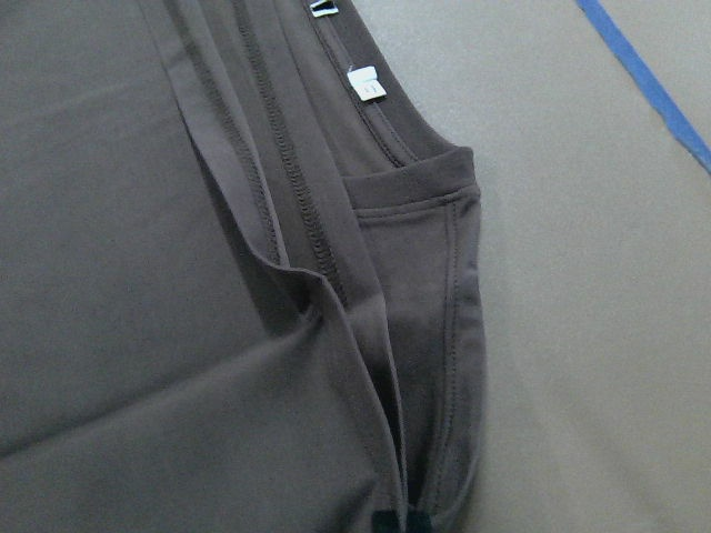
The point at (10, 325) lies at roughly 0.215 metres from the camera.
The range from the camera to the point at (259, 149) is 0.237 metres.
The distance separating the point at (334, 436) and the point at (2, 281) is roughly 0.160 metres.
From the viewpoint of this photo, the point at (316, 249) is 0.216 metres away.
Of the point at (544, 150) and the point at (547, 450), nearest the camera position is the point at (547, 450).
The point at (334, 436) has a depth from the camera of 0.188 metres.
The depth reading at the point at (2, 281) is 0.223 metres.
